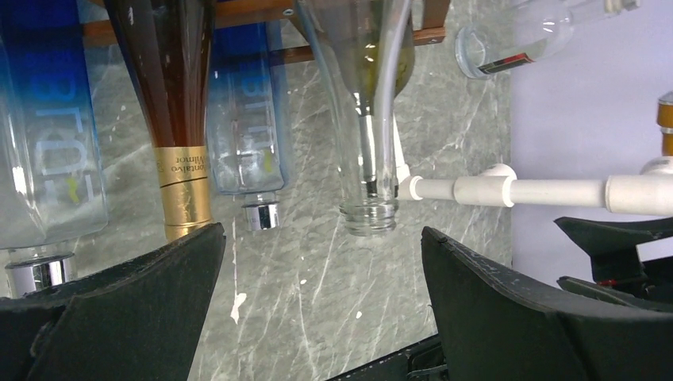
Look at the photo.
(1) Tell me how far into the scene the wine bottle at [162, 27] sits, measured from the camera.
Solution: 184 millimetres
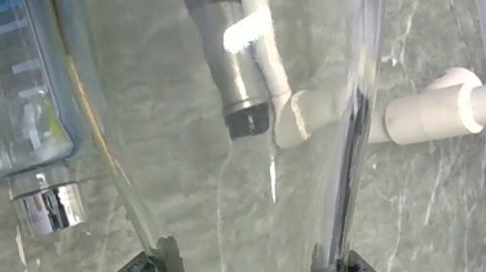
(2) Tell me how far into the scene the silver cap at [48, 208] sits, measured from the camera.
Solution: 277 millimetres
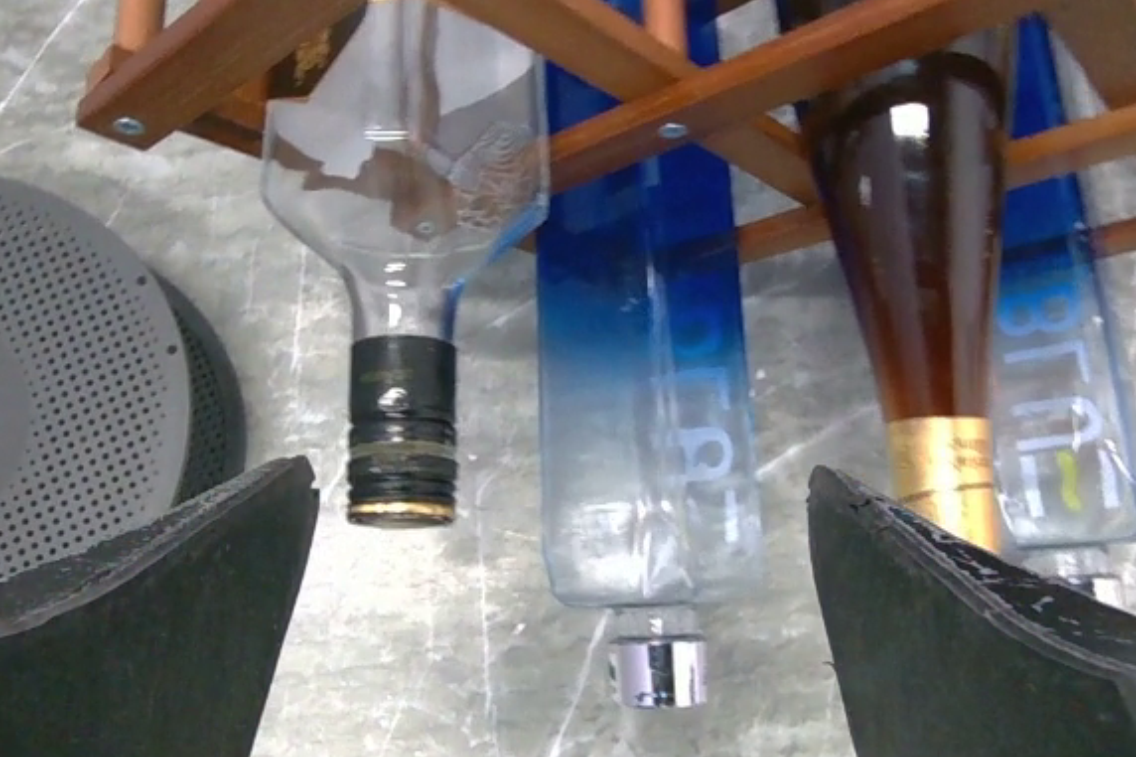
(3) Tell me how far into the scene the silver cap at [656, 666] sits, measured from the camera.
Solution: 283 millimetres
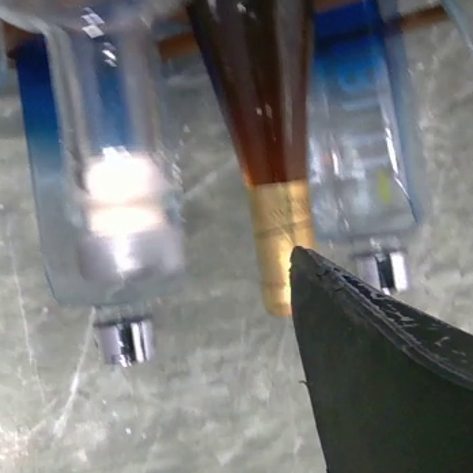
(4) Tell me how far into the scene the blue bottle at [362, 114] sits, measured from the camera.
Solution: 377 millimetres
